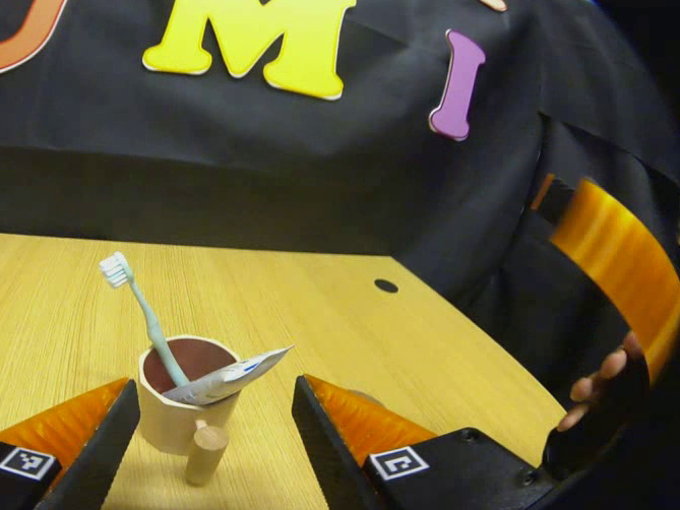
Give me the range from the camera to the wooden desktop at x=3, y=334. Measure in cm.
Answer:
18.9 cm
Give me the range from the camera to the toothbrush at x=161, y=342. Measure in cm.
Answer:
18.3 cm
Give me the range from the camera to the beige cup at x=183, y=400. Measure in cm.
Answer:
15.8 cm
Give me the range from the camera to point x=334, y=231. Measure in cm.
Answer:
68.5 cm
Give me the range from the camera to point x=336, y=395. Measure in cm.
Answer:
12.7 cm
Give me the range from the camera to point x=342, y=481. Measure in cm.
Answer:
7.8 cm
